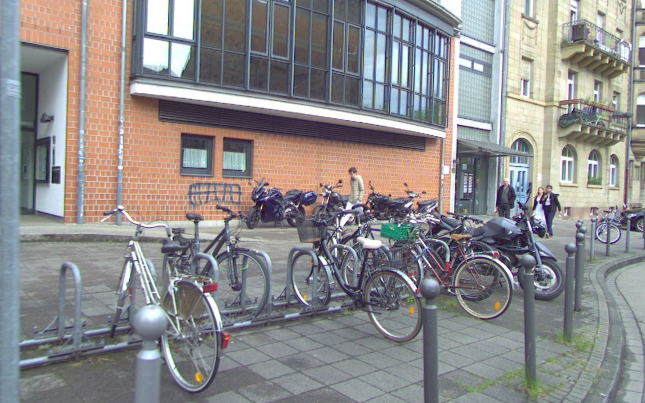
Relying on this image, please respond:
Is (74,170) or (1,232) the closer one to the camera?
(1,232)

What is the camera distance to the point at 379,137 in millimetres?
17312

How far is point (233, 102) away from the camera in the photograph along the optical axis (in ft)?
40.2

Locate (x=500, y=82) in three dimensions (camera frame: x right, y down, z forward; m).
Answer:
(7.58, -4.94, 22.54)

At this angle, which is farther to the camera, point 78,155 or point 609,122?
point 609,122

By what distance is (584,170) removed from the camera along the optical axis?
27789 millimetres

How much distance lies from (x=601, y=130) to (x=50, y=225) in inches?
1051

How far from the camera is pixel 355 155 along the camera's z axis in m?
16.5

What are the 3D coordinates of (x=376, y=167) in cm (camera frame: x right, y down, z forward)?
(178, -113, 1721)

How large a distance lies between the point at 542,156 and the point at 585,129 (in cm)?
264

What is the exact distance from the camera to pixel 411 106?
1701 cm

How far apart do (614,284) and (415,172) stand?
31.9 feet

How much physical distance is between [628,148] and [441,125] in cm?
2017

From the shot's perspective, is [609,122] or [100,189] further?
[609,122]

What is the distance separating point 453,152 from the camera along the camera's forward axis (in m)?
20.3

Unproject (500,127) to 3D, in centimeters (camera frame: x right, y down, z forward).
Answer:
(758, -309, 2261)

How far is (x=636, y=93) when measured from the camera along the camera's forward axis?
33648 mm

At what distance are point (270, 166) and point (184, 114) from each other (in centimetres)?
294

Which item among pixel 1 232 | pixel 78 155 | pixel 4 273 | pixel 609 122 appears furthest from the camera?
pixel 609 122

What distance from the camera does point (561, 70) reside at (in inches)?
1001

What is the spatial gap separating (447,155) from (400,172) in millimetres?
2910

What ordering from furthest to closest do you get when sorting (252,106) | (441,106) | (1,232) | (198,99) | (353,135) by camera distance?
(441,106) → (353,135) → (252,106) → (198,99) → (1,232)

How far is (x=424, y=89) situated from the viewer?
20917mm
